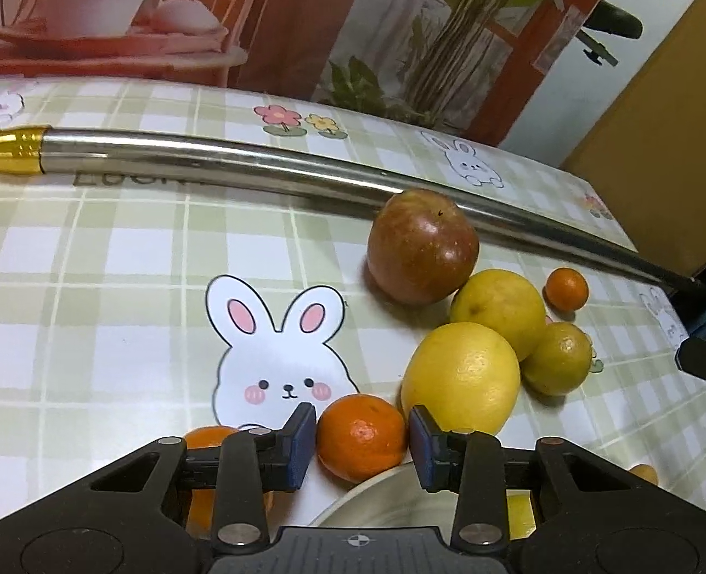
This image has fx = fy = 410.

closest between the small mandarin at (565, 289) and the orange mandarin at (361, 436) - The orange mandarin
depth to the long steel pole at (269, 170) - 0.24 m
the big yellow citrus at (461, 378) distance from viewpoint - 0.16 m
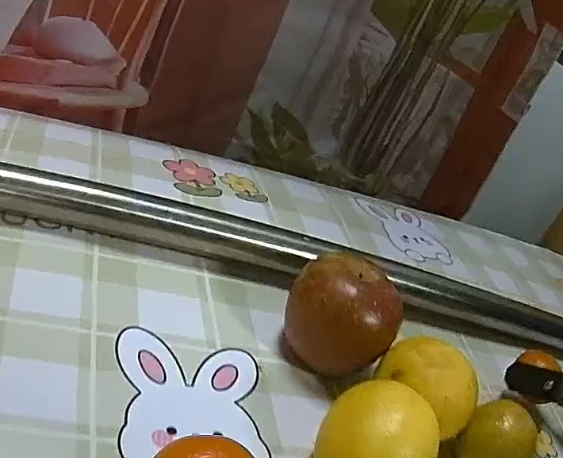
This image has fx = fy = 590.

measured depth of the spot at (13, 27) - 0.53 m
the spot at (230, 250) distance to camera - 0.34 m
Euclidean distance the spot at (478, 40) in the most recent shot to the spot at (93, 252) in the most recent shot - 0.59 m
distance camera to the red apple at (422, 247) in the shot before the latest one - 0.20 m
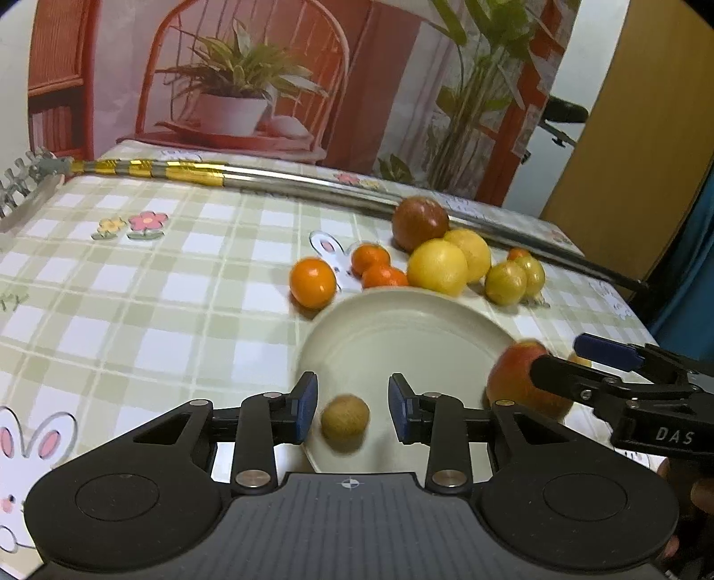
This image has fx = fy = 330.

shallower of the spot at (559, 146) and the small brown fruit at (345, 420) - The small brown fruit at (345, 420)
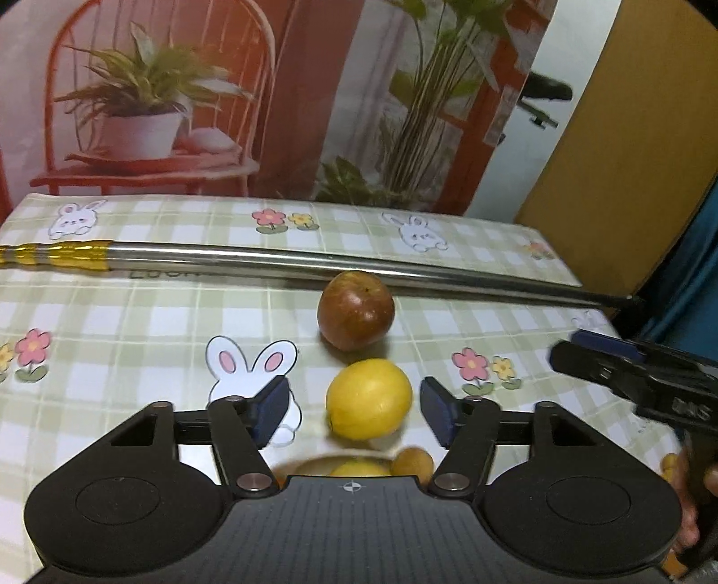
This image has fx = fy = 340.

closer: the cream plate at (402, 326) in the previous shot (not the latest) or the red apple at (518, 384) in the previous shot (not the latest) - The red apple
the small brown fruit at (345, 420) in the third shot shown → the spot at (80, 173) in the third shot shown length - 0.46 m
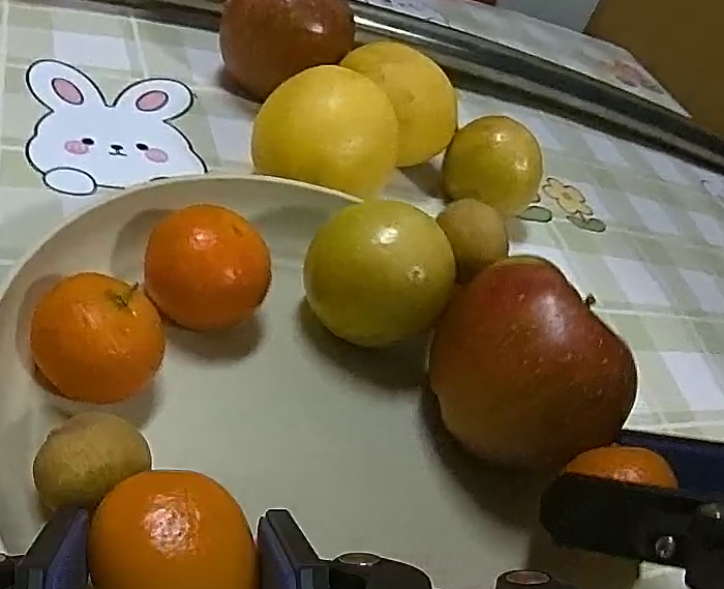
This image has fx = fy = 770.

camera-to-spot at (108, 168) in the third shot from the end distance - 0.32 m
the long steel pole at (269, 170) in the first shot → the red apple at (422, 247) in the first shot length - 0.10 m
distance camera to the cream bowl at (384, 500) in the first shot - 0.14 m
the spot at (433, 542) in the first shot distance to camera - 0.06 m
